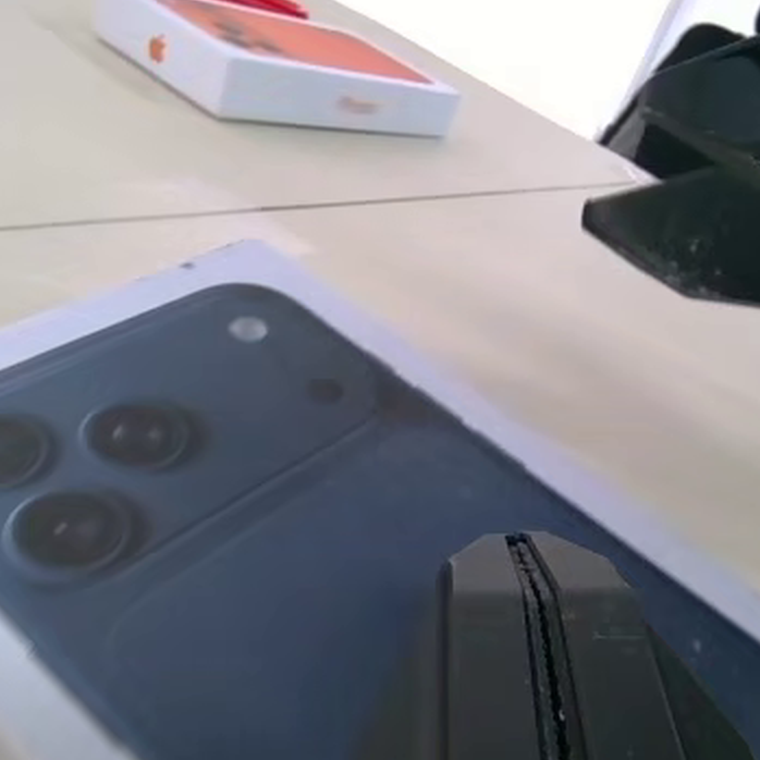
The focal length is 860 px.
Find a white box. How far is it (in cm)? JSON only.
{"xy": [249, 64], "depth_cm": 37.8}
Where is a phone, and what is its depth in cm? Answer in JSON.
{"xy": [210, 506], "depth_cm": 13.5}
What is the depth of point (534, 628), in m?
0.073
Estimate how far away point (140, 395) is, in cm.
15.0
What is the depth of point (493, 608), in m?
0.075
